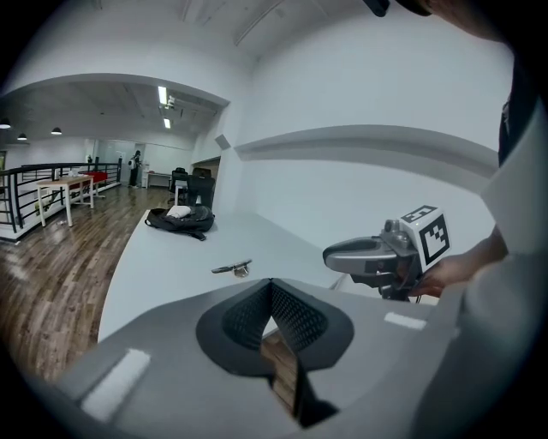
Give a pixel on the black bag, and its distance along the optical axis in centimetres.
(177, 222), 56 cm

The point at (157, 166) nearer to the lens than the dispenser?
Dispenser not found.

